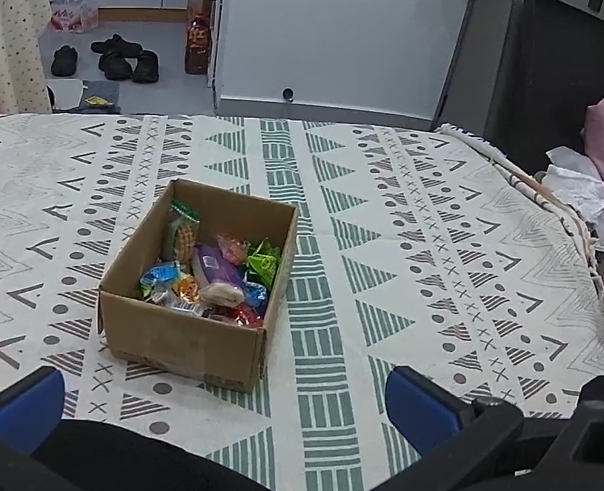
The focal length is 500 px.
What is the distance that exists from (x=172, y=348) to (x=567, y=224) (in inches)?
26.14

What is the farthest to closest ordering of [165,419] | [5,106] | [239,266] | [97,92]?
[97,92] → [5,106] → [239,266] → [165,419]

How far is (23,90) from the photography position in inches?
38.70

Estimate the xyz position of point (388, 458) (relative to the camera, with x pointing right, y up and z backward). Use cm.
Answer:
(9.0, -20.6, -44.5)

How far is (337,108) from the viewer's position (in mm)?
1944

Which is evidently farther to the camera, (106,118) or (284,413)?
(106,118)

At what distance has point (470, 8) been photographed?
170.4 centimetres

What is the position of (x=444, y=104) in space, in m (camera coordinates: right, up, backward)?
(0.616, 0.591, -1.972)

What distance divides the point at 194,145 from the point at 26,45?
55.0cm

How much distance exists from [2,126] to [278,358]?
679 mm

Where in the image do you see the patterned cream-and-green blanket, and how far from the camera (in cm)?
(395,275), 64.5 cm

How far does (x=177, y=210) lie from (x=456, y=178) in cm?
52.9

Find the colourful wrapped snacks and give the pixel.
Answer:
(210, 271)

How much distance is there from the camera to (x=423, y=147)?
3.040ft

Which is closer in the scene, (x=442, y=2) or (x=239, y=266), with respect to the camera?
(x=239, y=266)

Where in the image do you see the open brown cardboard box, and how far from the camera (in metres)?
(188, 335), 0.412 metres

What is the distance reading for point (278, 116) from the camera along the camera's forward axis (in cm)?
188.8

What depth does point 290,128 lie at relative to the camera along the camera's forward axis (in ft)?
2.968

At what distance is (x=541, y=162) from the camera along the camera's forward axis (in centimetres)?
94.4

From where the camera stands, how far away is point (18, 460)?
6.4cm
